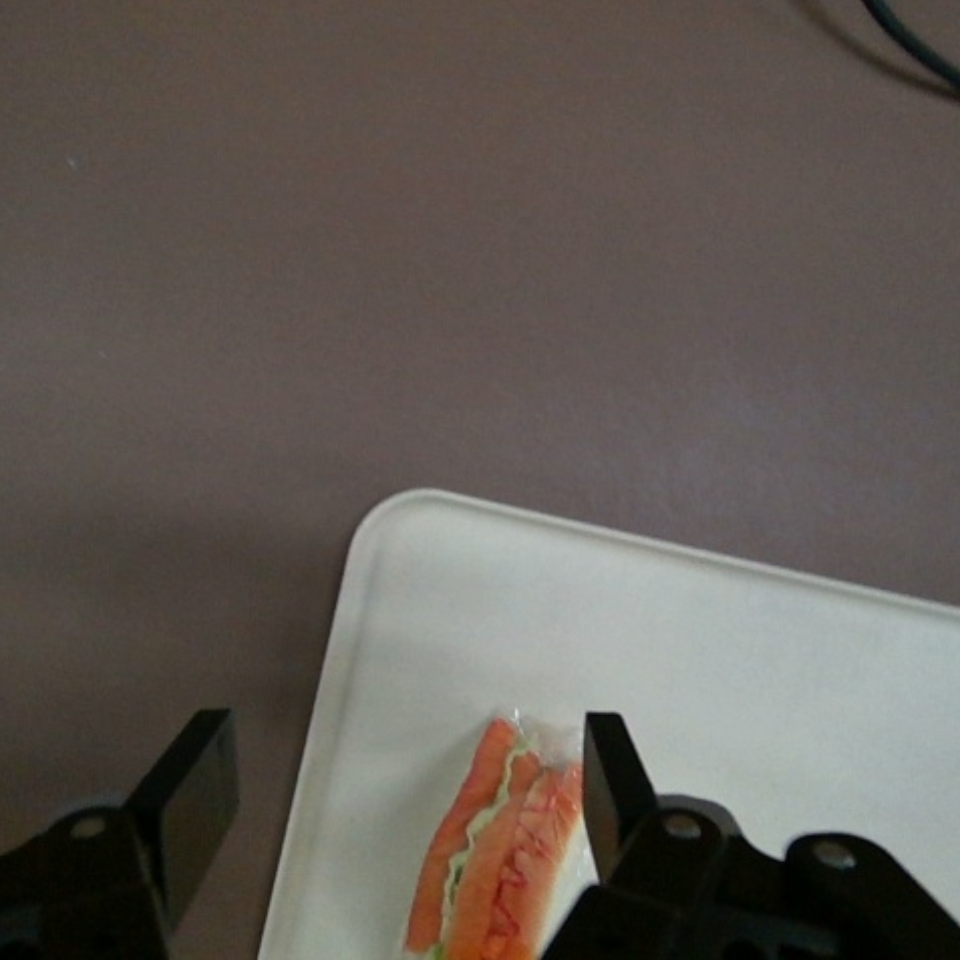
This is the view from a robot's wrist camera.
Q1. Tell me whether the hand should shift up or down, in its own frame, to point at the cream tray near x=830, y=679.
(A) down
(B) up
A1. A

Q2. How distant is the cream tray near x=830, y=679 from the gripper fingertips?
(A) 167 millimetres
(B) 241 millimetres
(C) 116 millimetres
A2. B

